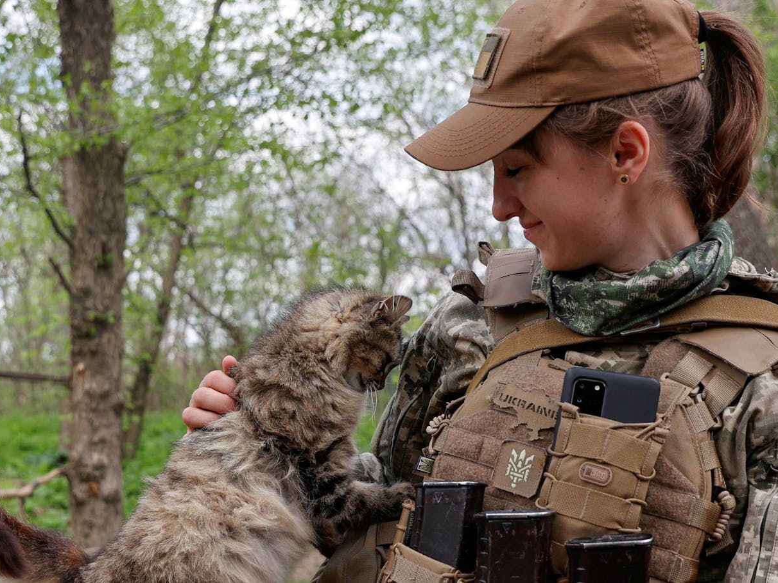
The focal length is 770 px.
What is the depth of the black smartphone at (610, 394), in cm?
182.4
